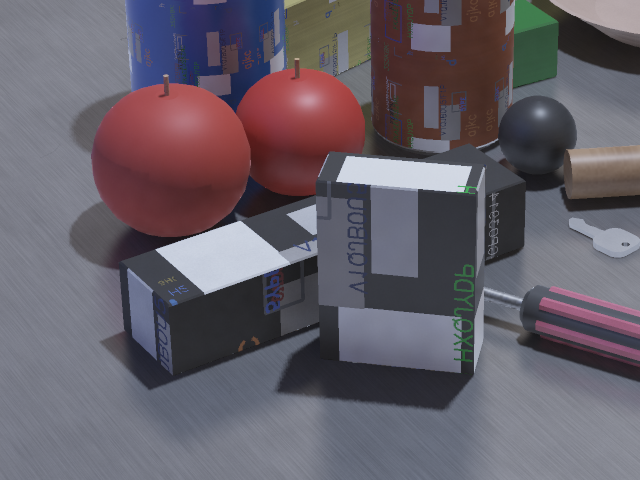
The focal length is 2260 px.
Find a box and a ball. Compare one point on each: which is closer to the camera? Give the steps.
Box: at (401, 261), depth ≈ 97.3 cm
Ball: at (537, 134), depth ≈ 112.3 cm
Comparison: 97.3 < 112.3
Answer: box
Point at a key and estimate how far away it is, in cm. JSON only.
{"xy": [608, 238], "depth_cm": 108.7}
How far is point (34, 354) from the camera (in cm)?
101.7
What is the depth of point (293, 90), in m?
1.104
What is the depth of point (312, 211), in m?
1.047
